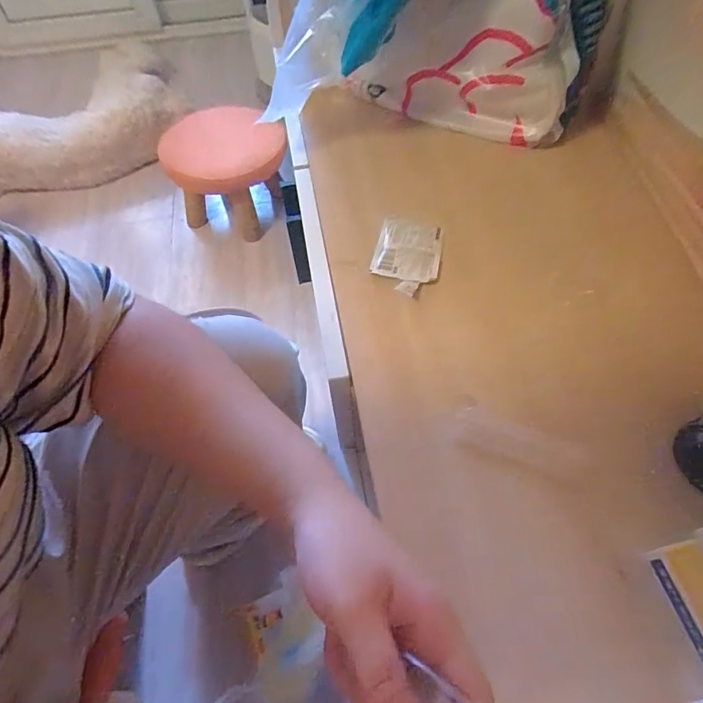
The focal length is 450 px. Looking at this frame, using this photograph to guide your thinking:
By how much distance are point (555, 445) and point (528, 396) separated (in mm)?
44

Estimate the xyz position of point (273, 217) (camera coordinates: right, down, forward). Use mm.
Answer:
(-214, -364, 1227)

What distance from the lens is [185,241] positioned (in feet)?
3.738

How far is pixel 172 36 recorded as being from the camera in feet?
6.027

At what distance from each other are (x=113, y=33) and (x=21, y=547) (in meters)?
2.269

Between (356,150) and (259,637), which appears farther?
(259,637)

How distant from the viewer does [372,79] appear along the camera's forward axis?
58.3 centimetres

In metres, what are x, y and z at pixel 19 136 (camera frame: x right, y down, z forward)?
(-0.855, -0.553, 1.161)

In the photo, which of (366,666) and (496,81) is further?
(496,81)

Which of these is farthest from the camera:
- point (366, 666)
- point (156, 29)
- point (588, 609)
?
point (156, 29)

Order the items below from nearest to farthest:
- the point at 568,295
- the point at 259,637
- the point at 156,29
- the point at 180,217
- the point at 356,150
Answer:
the point at 568,295, the point at 356,150, the point at 259,637, the point at 180,217, the point at 156,29

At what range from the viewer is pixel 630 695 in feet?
0.883

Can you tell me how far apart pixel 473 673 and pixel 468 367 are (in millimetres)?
232

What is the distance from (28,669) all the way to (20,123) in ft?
4.294

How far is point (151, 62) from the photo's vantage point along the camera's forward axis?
1787 mm

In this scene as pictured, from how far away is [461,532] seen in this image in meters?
0.322

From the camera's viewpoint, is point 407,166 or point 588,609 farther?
point 407,166

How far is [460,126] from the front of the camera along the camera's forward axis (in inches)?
21.94

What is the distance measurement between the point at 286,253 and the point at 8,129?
0.795m

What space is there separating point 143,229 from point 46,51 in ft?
3.833

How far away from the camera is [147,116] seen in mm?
1294

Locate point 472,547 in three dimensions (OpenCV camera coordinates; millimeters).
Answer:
(86, 138, 318)

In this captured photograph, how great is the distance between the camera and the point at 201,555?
2.108ft
